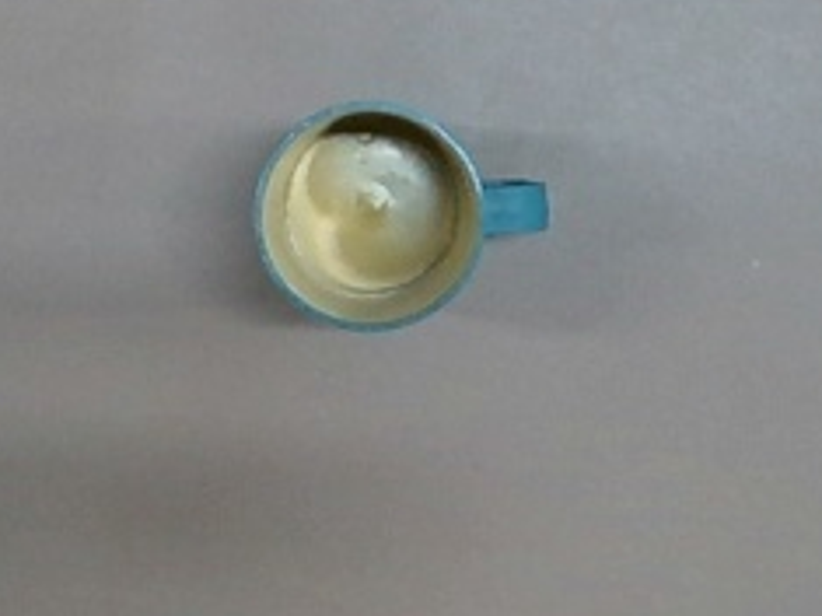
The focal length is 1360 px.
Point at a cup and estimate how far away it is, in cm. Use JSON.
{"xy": [376, 208], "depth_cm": 56.0}
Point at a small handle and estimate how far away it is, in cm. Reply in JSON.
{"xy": [515, 208], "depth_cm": 55.2}
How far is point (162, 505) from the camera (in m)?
0.59
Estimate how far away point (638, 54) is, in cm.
57.1
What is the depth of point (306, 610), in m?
0.59
